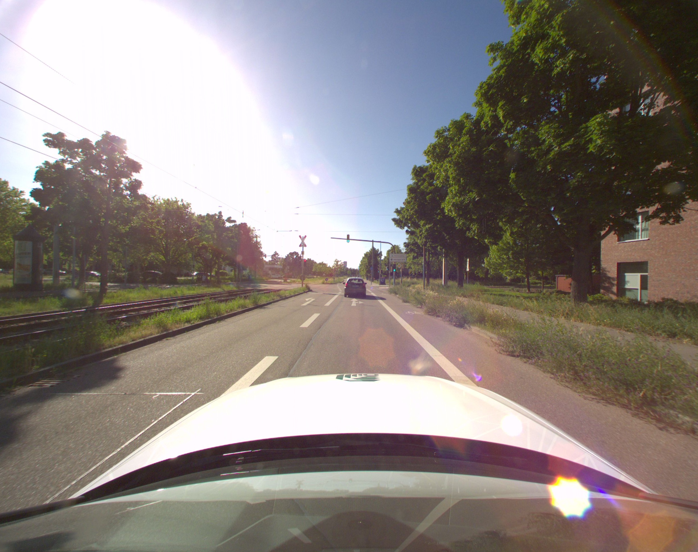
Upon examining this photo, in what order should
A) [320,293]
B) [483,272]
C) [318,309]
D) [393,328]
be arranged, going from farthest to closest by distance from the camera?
[483,272] > [320,293] > [318,309] > [393,328]

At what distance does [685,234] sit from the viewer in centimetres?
1745

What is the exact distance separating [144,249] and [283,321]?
46.9m

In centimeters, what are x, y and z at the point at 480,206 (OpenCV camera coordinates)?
(523, -278, 1081)

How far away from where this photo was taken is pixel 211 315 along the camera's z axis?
9399mm

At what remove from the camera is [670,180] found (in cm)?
919

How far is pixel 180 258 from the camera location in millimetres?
47433

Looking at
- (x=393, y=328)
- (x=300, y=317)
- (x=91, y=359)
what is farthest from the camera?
(x=300, y=317)

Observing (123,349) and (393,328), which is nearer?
(123,349)

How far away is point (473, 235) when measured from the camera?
12393mm

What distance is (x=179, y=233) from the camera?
41012 millimetres

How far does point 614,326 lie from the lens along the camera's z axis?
24.7ft

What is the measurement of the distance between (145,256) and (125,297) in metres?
35.8

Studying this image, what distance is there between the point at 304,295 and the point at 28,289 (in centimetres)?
2213

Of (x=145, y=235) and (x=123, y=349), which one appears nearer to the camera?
(x=123, y=349)

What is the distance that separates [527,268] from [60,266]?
4855cm

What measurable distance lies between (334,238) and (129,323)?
22937mm

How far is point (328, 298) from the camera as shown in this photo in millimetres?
18388

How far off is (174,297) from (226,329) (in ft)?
44.4

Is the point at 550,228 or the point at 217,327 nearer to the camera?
the point at 217,327

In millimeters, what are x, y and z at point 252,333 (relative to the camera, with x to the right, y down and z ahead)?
(-2740, 1568, 7095)

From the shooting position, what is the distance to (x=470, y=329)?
7386mm

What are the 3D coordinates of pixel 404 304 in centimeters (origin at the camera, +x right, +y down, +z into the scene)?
(280, 167, 1459)
